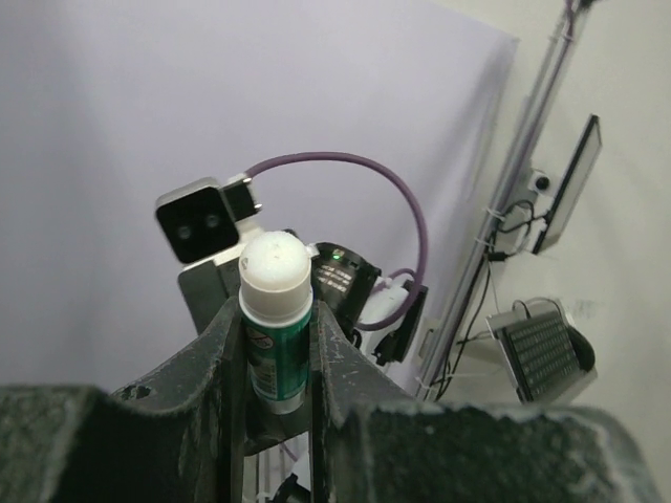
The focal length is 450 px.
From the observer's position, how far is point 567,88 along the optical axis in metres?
0.984

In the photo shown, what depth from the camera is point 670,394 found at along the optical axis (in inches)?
51.41

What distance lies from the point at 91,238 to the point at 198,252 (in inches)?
23.39

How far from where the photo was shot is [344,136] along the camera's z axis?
822mm

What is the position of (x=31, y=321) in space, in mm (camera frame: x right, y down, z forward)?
(-551, 127, 776)

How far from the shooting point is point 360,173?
0.846 m

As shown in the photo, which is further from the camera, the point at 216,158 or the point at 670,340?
the point at 670,340

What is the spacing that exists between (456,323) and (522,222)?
0.736ft

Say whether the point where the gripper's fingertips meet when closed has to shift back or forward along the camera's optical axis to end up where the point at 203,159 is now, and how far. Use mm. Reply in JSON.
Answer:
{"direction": "forward", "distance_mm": 620}

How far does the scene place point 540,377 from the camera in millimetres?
794

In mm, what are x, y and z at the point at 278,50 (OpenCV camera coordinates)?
(-98, -341, 763)

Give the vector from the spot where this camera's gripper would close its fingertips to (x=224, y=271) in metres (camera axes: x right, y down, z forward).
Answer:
(-0.044, -0.007, 0.098)

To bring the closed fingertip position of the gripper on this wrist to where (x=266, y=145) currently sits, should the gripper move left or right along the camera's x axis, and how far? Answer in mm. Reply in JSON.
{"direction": "left", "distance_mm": 104}

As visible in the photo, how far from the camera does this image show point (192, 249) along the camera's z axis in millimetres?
271

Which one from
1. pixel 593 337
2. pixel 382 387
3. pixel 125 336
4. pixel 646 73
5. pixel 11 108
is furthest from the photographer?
pixel 593 337

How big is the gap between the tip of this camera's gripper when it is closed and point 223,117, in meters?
0.683

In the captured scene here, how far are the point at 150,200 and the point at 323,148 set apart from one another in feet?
1.044

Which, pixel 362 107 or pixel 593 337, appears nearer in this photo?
pixel 362 107

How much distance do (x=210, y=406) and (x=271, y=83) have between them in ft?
2.546

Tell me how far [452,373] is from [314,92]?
23.49 inches

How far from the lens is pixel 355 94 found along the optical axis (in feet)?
2.667

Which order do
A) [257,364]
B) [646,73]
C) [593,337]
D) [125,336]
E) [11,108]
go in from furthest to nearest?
1. [593,337]
2. [646,73]
3. [125,336]
4. [11,108]
5. [257,364]

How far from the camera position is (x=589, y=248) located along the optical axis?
1115 mm

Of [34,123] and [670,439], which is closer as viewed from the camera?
[34,123]

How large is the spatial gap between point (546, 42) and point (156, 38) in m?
0.723

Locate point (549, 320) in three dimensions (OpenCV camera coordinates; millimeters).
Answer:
(424, 137, 928)

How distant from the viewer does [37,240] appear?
743mm
